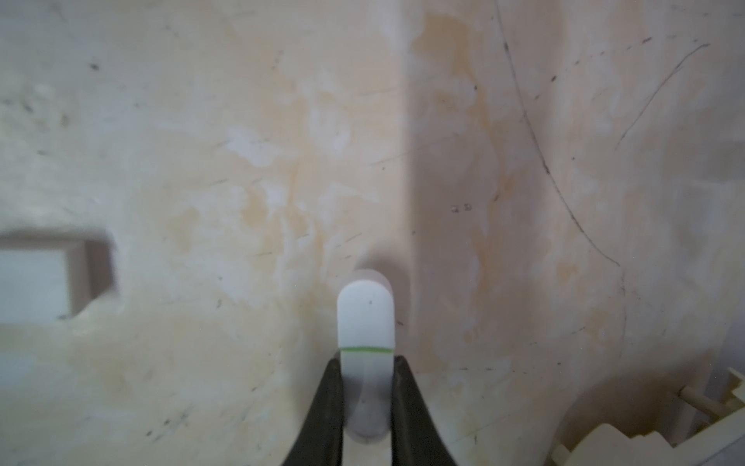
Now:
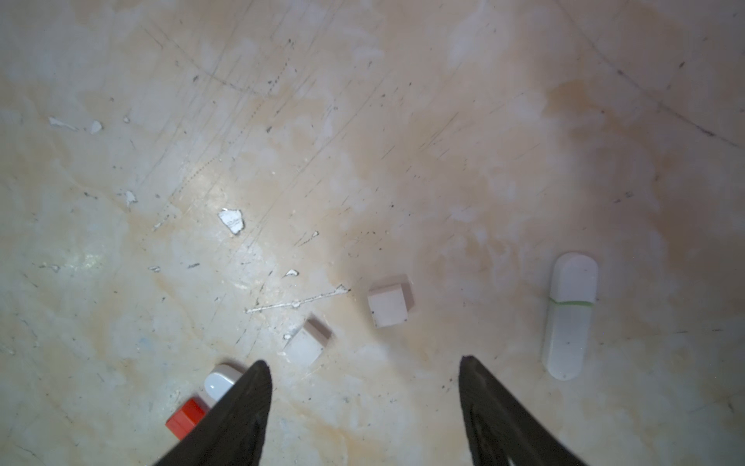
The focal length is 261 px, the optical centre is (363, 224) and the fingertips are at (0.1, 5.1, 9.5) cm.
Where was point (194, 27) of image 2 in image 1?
out of view
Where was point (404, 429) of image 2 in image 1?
out of view
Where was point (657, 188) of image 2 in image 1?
[493, 209]
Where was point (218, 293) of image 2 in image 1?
out of view
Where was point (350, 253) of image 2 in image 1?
out of view
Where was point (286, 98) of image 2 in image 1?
out of view
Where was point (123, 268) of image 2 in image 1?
out of view
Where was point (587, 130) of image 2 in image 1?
[455, 100]
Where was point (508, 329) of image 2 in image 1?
[283, 349]
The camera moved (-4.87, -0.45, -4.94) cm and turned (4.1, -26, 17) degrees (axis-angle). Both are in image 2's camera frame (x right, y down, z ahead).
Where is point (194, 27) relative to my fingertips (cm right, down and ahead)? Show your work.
Match in image 1: out of view, so can't triangulate
Depth by eye ≈ 12.2 cm
Right of the camera ≈ -7.9 cm
Down from the camera ≈ -8.6 cm
From the fingertips = (right, down, depth) - fingertips = (-7.9, -8.6, 12.2) - (0.1, 5.1, 9.5) = (-8.0, -13.7, 2.7) cm
Would the fingertips close on that exact spot? no
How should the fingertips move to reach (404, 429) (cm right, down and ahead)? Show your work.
Match in image 1: out of view, so can't triangulate
Depth by eye ≈ 14.9 cm
Right of the camera ≈ 2.4 cm
Down from the camera ≈ 10.9 cm
From the fingertips = (right, down, depth) - fingertips = (2.4, 10.9, 14.9) - (0.1, 5.1, 9.5) = (2.3, 5.8, 5.4) cm
Would the fingertips close on that exact spot? no
